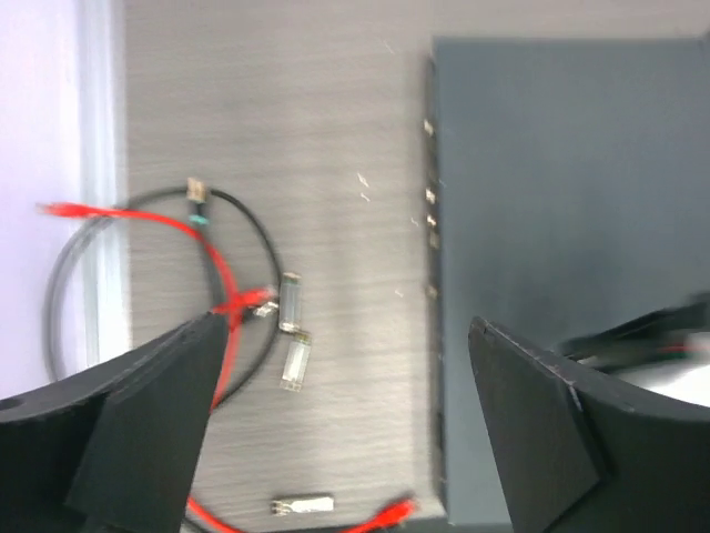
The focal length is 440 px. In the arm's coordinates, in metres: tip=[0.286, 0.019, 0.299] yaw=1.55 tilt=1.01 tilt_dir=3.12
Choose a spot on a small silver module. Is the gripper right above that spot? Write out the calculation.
Small silver module: at (316, 502)
Going straight down, the gripper lands at: (351, 324)
Error right in the picture ≈ -0.034 m
Error up in the picture ≈ -0.168 m
Picture right, in the arm's axes = (cos(yaw), sin(yaw)) = (cos(1.55), sin(1.55)) = (0.021, 1.000)
Picture up, in the arm's axes = (-sin(yaw), cos(yaw)) = (-1.000, 0.021)
Move = error right × picture right + error up × picture up = -0.034 × (0.021, 1.000) + (-0.168) × (-1.000, 0.021) = (0.167, -0.038) m
Target = tip + move = (0.286, 0.019) + (0.167, -0.038) = (0.453, -0.019) m
Length of the move = √(0.167² + (-0.038)²) = 0.171 m
Lined up (within 0.02 m)? 0.171 ≥ 0.02, so no
